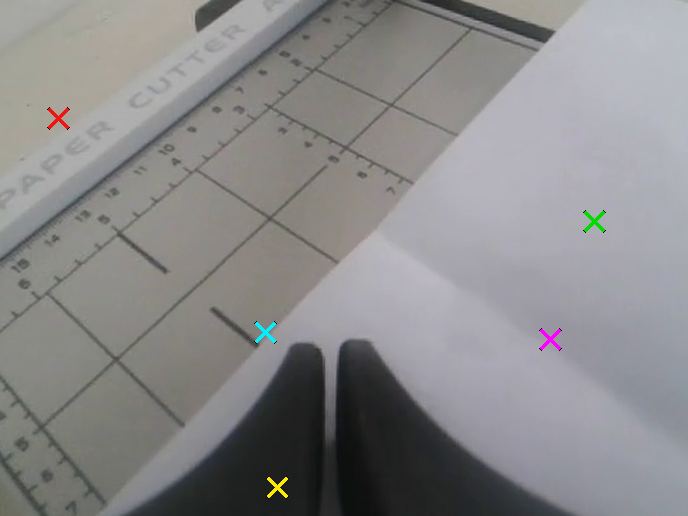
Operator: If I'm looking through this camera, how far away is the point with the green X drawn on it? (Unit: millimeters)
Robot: 147 millimeters
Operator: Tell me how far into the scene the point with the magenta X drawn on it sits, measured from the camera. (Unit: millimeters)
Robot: 133 millimeters
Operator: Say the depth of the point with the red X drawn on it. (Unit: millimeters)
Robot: 259 millimeters
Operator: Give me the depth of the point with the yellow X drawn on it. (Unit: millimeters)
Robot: 68 millimeters
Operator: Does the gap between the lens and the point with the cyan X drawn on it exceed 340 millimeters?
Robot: no
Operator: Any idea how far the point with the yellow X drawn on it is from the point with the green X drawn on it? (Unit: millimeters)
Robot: 108 millimeters
